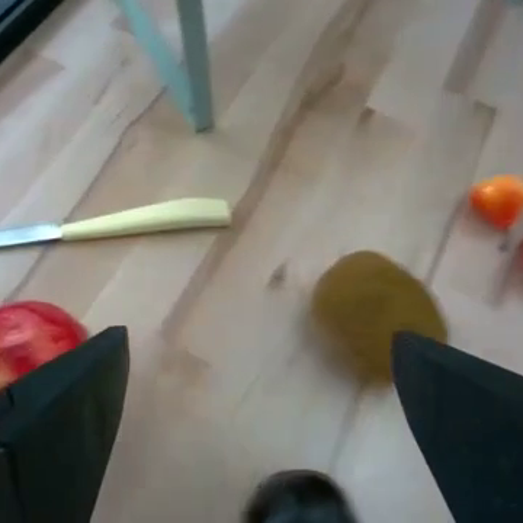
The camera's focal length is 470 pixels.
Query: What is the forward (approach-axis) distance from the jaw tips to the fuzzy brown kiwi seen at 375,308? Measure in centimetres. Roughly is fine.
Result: 12cm
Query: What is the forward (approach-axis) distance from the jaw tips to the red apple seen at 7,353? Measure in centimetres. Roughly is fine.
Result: 8cm
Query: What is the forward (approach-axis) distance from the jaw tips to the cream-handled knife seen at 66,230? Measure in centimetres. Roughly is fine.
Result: 20cm
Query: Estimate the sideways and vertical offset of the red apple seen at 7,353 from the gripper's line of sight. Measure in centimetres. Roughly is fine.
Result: left: 10cm / down: 5cm
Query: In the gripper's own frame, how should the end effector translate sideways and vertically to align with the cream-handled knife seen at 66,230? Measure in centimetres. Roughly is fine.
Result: left: 11cm / down: 3cm
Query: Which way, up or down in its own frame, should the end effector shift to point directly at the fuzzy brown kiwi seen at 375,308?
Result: down
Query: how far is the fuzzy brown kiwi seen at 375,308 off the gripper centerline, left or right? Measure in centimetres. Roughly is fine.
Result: right: 7cm
